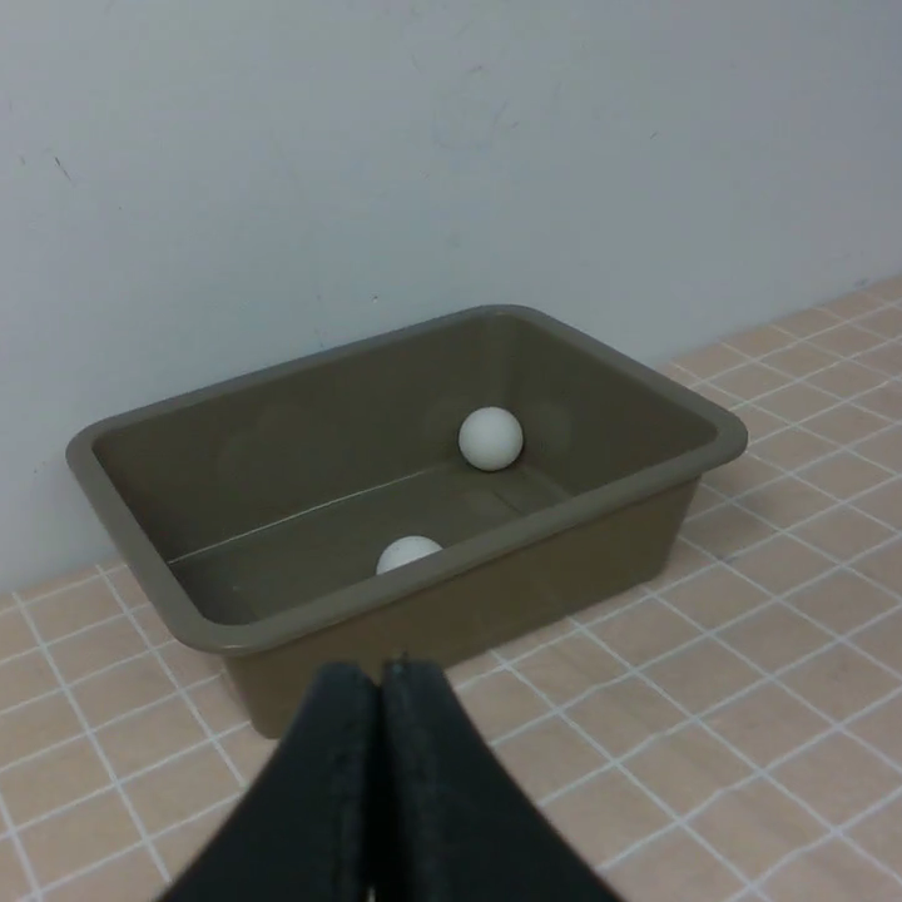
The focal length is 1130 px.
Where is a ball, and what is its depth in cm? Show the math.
Pixel: (491, 430)
Edge pixels: (459, 439), (523, 439)
Span in the image = 523 - 459 = 64 px
Actual span ~ 3.9 cm
Distance from the camera = focal length * actual span / span in the image = 1130 * 3.9 / 64 = 68.9 cm
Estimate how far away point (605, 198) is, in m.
0.743
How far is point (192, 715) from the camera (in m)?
0.550
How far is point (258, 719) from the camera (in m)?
0.518
